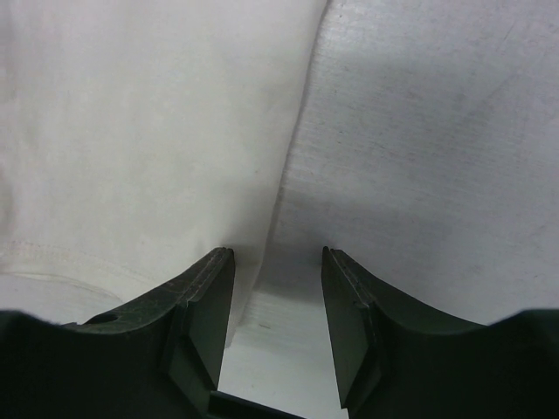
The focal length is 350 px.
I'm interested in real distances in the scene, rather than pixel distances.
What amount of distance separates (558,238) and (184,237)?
5.96 inches

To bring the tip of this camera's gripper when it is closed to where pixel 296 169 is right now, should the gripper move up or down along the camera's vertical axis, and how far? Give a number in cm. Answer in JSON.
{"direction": "up", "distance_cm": 3.4}

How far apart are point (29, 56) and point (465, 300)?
206mm

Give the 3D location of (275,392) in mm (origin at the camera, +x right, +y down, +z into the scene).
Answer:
(-1, 99, 185)

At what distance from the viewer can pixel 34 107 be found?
144 millimetres

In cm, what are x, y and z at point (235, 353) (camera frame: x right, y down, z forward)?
(-2.2, 7.6, 17.9)

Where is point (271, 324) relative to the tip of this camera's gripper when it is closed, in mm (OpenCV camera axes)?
(0, 38, 18)

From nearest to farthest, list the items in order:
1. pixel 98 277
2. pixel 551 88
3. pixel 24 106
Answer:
pixel 551 88
pixel 24 106
pixel 98 277

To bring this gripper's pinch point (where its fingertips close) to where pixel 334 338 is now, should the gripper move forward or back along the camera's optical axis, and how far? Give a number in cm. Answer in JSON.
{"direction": "back", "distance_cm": 2.8}

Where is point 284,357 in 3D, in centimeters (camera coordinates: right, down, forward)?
(0.3, 7.6, 17.4)

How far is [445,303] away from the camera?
5.80 inches

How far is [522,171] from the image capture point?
122mm

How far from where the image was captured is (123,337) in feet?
0.155

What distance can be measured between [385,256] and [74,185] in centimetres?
14.2

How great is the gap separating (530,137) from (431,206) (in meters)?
0.040

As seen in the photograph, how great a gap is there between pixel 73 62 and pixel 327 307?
5.51 inches

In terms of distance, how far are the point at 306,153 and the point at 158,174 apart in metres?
0.063

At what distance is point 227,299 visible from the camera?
0.446ft

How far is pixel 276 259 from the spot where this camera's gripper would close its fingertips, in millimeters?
7

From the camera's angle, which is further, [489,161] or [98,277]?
[98,277]

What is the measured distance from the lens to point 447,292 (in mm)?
145

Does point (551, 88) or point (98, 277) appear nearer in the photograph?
point (551, 88)

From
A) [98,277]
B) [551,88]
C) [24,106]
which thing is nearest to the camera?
[551,88]

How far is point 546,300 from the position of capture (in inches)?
5.47

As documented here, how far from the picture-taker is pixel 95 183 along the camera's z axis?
153 mm

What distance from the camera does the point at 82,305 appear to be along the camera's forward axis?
0.186m
